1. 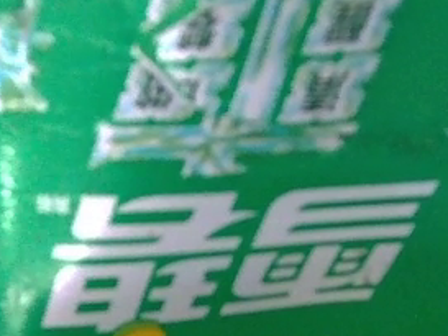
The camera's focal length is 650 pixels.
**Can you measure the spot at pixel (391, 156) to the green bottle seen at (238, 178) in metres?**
~0.013 m

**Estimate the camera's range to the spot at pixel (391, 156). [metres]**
Its depth is about 0.053 m.

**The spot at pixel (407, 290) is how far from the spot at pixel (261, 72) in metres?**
Roughly 0.024 m.

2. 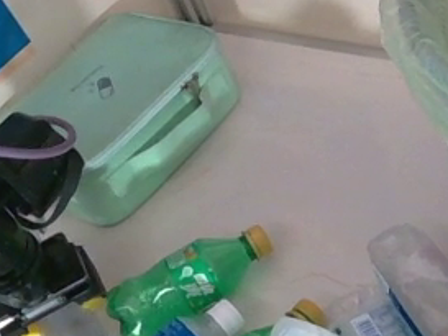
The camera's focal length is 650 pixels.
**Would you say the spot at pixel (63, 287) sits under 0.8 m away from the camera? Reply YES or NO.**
YES

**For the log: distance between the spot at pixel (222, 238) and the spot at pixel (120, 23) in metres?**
About 0.359 m.

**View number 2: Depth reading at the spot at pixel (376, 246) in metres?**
It's about 0.524 m away.

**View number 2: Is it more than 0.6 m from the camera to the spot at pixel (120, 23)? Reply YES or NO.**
YES

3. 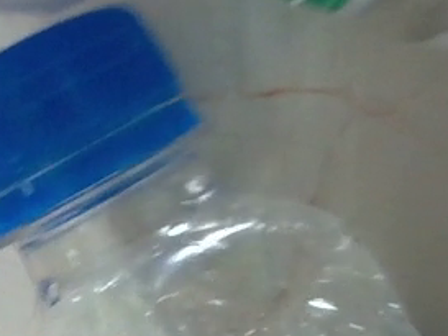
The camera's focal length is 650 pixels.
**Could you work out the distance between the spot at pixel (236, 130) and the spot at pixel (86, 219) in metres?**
That's roughly 0.033 m.

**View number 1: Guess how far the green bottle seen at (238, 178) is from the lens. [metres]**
Close to 0.052 m.

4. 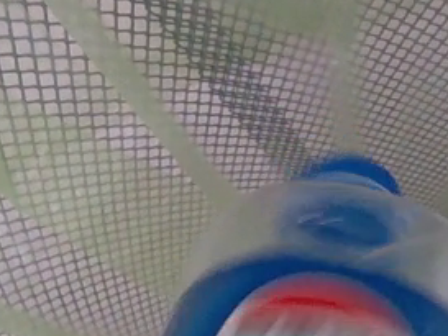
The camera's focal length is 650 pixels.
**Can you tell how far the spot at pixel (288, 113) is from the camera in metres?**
About 0.153 m from the camera.

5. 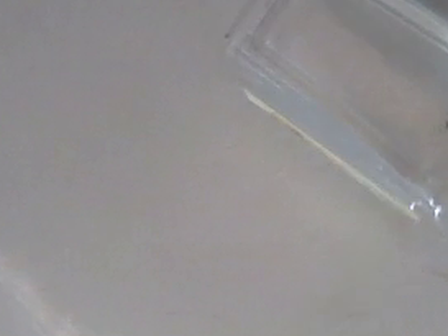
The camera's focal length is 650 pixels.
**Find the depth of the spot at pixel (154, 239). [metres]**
I'd say 0.273 m.

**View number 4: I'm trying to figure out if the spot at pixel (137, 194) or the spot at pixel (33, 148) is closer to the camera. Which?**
The spot at pixel (33, 148) is nearer the lens.

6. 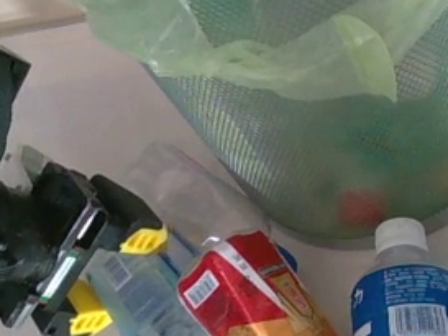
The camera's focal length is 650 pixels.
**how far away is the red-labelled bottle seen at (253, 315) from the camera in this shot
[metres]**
0.349 m from the camera.

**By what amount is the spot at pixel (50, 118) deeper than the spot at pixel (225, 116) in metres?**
0.341 m.

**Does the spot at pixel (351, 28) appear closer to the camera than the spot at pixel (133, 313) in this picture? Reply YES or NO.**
YES

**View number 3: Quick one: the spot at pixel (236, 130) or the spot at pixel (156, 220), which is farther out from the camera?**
The farther one is the spot at pixel (236, 130).

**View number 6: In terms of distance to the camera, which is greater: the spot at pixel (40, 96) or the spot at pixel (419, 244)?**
The spot at pixel (40, 96) is further.

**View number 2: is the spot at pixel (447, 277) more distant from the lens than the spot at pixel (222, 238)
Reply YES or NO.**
NO

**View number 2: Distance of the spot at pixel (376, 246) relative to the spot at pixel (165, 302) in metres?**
I'd say 0.192 m.

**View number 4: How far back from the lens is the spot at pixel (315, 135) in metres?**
Maybe 0.158 m.

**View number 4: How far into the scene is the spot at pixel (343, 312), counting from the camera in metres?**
0.085 m, roughly.

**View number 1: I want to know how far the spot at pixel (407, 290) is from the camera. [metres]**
About 0.057 m.

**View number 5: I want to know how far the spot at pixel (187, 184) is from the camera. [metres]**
Roughly 0.273 m.

